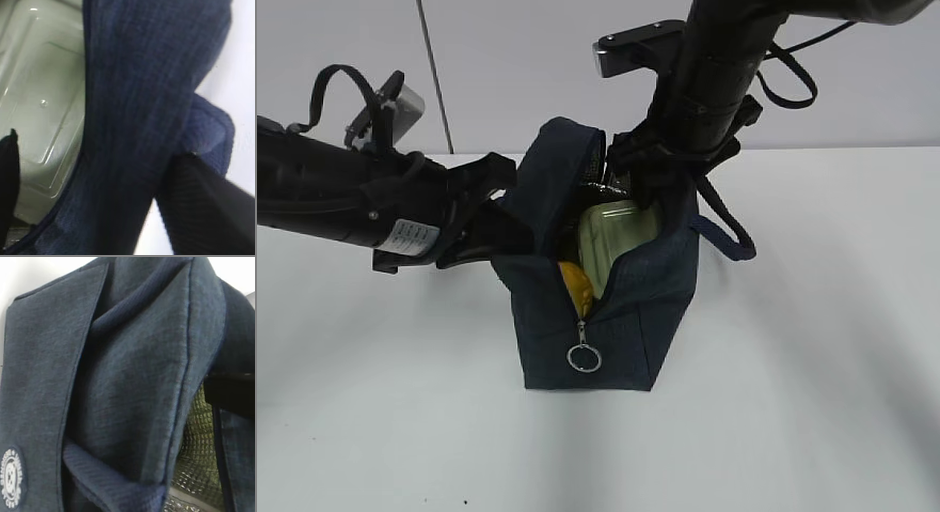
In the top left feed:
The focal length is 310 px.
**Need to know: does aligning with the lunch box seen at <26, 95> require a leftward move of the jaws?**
yes

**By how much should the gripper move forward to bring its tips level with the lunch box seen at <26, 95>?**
~6.3 cm

